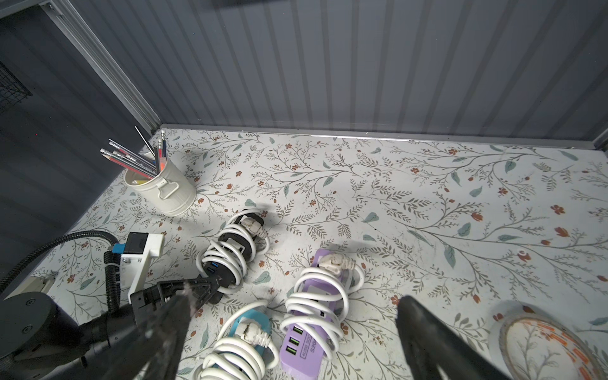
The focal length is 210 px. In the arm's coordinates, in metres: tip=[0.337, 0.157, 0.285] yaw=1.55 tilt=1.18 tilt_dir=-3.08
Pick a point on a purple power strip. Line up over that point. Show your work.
Purple power strip: at (300, 354)
Going straight down, the gripper lands at: (328, 353)
Gap right in the picture ≈ -0.032 m
Gap up in the picture ≈ 0.000 m
Picture right, in the arm's axes = (cos(yaw), sin(yaw)) = (cos(1.55), sin(1.55)) = (0.021, 1.000)
Picture up, in the arm's axes = (-sin(yaw), cos(yaw)) = (-1.000, 0.021)
Move = gap right · picture right + gap up · picture up = -0.032 · (0.021, 1.000) + 0.000 · (-1.000, 0.021) = (-0.001, -0.032) m
Goal = tip + move = (0.337, 0.157) + (-0.001, -0.032) = (0.336, 0.125) m
Length of the move = √((-0.001)² + (-0.032)²) = 0.032 m
Already lined up (within 0.02 m)? 0.032 ≥ 0.02, so no
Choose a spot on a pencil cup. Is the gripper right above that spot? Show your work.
Pencil cup: at (167, 190)
Going straight down, the gripper lands at: (328, 353)
Gap right in the picture ≈ -0.310 m
Gap up in the picture ≈ 0.260 m
Picture right, in the arm's axes = (cos(yaw), sin(yaw)) = (cos(1.55), sin(1.55)) = (0.021, 1.000)
Picture up, in the arm's axes = (-sin(yaw), cos(yaw)) = (-1.000, 0.021)
Move = gap right · picture right + gap up · picture up = -0.310 · (0.021, 1.000) + 0.260 · (-1.000, 0.021) = (-0.267, -0.305) m
Goal = tip + move = (0.337, 0.157) + (-0.267, -0.305) = (0.070, -0.148) m
Length of the move = √((-0.267)² + (-0.305)²) = 0.405 m
Lined up (within 0.02 m)? 0.405 ≥ 0.02, so no
